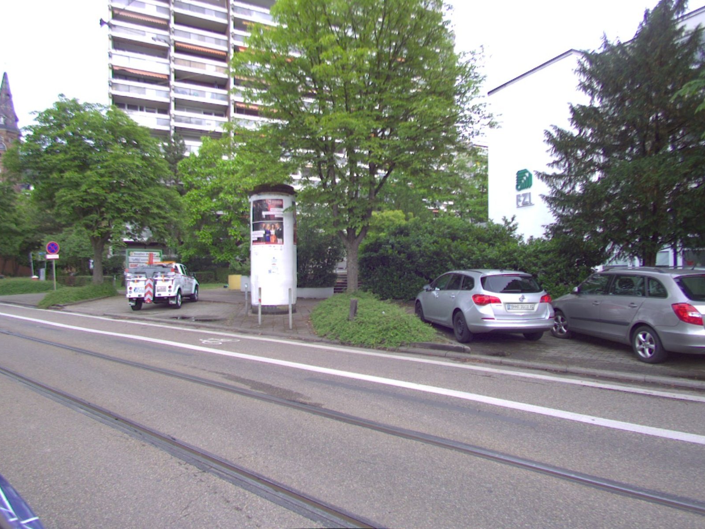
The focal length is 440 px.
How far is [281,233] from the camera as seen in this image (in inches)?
561

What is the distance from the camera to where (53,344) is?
31.1 ft

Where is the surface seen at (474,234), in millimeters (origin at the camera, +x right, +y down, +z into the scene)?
(4971, -1195, 18060)

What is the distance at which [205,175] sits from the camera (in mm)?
34496

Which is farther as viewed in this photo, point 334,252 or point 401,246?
point 334,252

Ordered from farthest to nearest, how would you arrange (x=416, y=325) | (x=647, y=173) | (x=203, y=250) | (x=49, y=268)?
(x=49, y=268)
(x=203, y=250)
(x=647, y=173)
(x=416, y=325)

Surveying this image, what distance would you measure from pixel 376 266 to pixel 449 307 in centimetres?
833

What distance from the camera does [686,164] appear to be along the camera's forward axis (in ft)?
35.0

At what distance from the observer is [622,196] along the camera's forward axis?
1178 centimetres

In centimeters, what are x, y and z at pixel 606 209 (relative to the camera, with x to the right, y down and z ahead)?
(676, -142, 1186)

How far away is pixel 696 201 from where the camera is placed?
10.5 meters

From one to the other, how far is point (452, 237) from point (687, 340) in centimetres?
1277

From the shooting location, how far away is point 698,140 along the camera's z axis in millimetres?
11224

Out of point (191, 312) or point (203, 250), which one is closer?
point (191, 312)

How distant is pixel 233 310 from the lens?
58.4 ft

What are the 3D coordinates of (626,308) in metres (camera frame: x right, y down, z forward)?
(4.70, 0.73, 7.65)

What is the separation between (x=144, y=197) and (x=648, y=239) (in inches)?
884

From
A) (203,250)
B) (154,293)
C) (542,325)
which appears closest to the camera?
(542,325)

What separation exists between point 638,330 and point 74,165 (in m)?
24.6

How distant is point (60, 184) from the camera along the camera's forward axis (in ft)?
72.5

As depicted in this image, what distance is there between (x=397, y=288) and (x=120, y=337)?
990cm

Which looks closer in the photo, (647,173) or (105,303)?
(647,173)

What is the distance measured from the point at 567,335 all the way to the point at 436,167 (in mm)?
5738
